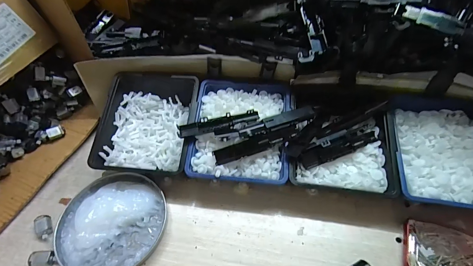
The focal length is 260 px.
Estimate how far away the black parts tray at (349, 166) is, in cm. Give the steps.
Edge pixels: (289, 164), (396, 164)
Real size ≈ 16.0 cm
Apparent size = 396 − 289 = 107 px
Distance = focal length × real size ÷ apparent size = 260 × 16.0 ÷ 107 = 38.9 cm
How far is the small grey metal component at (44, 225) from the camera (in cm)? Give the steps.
Edge pixels: (43, 214), (43, 240)
Real size ≈ 3.5 cm
Apparent size = 240 − 214 = 26 px
Distance = focal length × real size ÷ apparent size = 260 × 3.5 ÷ 26 = 35.0 cm
